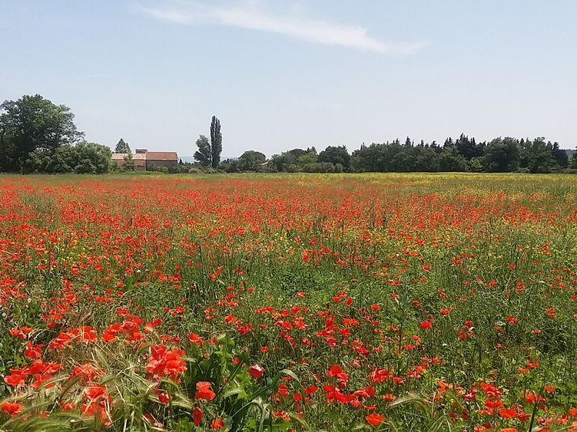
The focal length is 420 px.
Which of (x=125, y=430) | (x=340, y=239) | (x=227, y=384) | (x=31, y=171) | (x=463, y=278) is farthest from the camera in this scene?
(x=31, y=171)

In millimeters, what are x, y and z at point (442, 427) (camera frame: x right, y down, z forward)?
(864, 1198, 2438)

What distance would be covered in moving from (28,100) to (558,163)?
86.5 metres

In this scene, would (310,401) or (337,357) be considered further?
(337,357)

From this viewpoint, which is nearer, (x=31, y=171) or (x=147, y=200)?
(x=147, y=200)

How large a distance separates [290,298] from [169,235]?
3736 mm

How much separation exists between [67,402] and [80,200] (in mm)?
13988

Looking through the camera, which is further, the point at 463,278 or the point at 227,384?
the point at 463,278

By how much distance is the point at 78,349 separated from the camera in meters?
2.73

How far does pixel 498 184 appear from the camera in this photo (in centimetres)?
2625

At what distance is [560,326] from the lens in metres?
4.68

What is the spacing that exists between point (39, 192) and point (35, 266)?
1305 centimetres

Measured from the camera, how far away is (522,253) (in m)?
7.61

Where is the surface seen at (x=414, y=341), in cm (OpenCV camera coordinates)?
(120, 121, 413)

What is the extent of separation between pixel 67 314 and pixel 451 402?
303 centimetres

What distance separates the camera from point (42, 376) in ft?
7.08

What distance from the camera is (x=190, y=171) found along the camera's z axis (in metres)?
71.5

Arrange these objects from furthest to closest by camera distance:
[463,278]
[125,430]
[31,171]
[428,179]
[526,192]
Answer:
[31,171] > [428,179] > [526,192] > [463,278] > [125,430]

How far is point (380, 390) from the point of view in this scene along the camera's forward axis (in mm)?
3113

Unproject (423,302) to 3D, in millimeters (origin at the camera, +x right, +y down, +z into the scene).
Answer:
(1660, 1078, 5334)

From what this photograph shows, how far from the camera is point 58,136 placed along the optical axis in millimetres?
57651

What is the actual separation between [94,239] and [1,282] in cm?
370

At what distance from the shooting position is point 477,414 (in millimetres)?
2913
